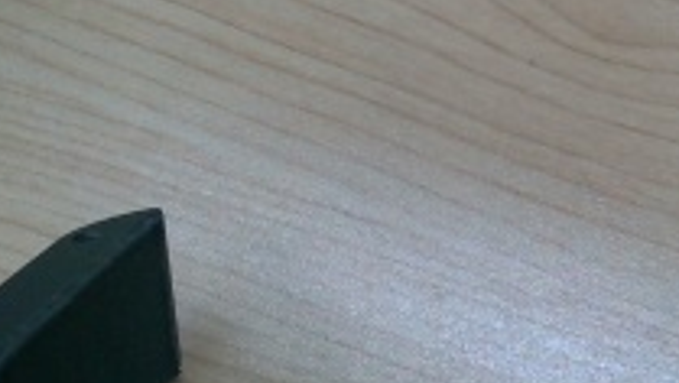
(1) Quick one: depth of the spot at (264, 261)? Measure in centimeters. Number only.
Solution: 11.0
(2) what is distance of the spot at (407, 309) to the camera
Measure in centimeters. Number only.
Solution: 10.3
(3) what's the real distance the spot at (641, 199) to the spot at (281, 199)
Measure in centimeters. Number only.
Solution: 5.7
